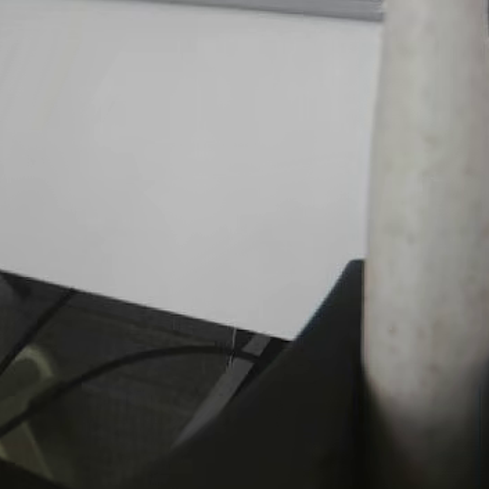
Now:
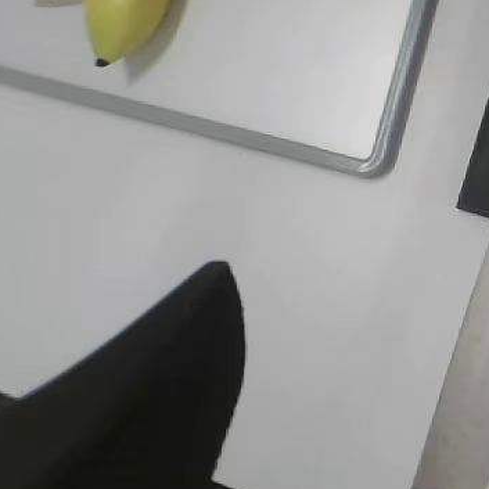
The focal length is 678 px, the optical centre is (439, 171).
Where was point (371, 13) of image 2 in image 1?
out of view
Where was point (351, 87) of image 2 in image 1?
out of view
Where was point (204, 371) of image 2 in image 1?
on the gripper
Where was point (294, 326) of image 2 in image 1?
[337, 176]
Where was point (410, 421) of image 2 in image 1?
hidden
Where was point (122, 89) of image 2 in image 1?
out of view
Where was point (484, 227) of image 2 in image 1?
out of view
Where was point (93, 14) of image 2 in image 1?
out of view
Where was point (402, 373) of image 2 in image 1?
hidden
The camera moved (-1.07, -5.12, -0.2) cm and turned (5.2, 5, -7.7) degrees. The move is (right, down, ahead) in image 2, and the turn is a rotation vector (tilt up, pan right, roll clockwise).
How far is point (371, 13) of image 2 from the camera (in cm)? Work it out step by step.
Same point in image 1: out of view, so can't triangulate
Depth ≈ 33.3 cm
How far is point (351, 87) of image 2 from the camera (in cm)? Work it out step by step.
Same point in image 1: out of view, so can't triangulate
Depth ≈ 33.2 cm
